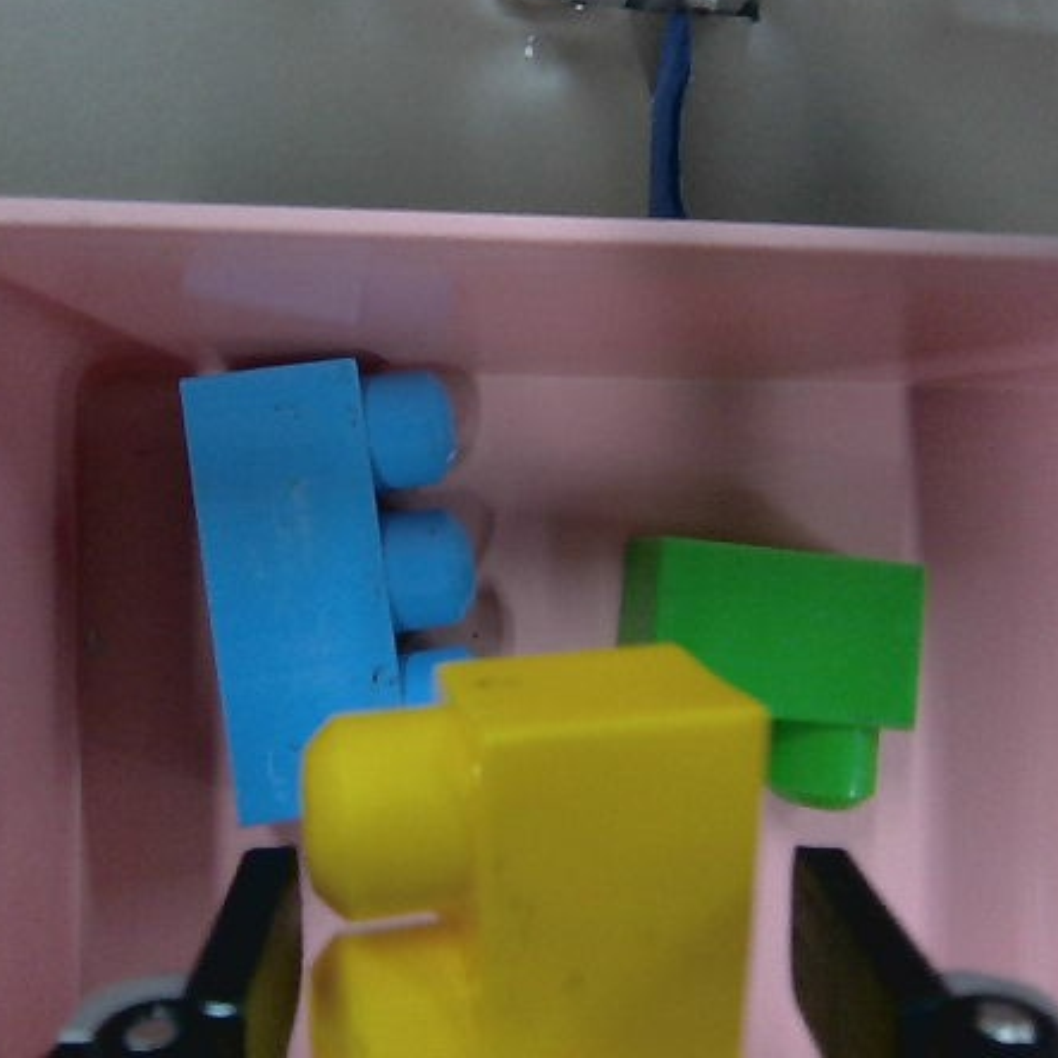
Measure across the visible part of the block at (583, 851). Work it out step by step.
Physical span ≈ 5.9 cm
Endpoints: (306, 851), (753, 851)
Span in the image = 753 − 306 = 447 px
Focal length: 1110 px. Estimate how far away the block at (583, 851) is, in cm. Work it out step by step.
Distance from the camera = focal length × physical span / span in the image = 1110 × 5.9 / 447 = 14.7 cm
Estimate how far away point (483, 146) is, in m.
0.28
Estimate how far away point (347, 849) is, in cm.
14.6
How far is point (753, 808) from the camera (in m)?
0.14
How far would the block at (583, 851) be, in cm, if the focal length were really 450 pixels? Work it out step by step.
Distance from the camera = focal length × physical span / span in the image = 450 × 5.9 / 447 = 5.9 cm
